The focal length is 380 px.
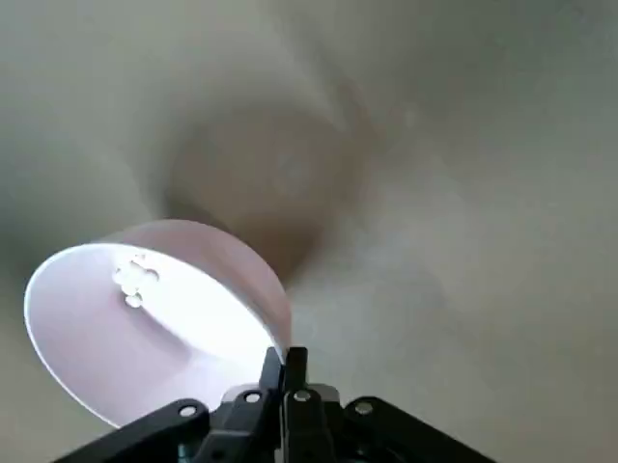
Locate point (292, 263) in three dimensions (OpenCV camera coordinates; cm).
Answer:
(-1.0, 1.8, 21.6)

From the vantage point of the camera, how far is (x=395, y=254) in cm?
19.8

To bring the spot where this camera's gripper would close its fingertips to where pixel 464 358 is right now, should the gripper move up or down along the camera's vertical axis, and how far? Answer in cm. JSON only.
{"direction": "down", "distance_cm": 2.0}

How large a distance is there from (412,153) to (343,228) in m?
0.052

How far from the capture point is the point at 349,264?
8.19 inches

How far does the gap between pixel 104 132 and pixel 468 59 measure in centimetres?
18.3

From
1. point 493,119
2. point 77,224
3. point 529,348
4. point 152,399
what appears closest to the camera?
point 493,119

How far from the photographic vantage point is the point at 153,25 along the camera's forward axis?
0.553 feet

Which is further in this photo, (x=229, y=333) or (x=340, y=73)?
(x=229, y=333)

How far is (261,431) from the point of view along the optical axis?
9.6cm

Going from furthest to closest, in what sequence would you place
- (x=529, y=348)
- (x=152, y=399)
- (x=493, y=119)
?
(x=529, y=348), (x=152, y=399), (x=493, y=119)

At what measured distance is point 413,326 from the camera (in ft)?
0.718

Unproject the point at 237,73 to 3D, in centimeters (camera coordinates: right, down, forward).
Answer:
(-3.4, -7.3, 17.1)

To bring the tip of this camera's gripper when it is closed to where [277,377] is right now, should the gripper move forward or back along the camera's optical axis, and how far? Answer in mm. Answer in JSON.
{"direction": "back", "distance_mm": 33}

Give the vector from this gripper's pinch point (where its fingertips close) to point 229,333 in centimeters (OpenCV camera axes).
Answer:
(-3.4, -0.2, 4.2)

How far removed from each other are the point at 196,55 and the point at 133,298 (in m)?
0.124

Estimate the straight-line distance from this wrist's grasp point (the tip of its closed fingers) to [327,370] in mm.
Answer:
106

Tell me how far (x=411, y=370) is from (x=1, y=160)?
0.284 meters

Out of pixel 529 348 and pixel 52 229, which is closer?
pixel 529 348

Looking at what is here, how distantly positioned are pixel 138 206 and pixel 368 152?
138 mm

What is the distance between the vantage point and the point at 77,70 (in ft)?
0.614

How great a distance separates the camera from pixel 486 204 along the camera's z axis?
175 millimetres

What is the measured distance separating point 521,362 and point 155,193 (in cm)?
23.2

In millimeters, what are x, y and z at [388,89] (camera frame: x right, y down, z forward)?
(34, -62, 161)

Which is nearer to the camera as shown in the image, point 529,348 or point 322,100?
point 322,100

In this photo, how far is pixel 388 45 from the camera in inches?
6.01

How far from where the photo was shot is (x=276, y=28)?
0.158 m
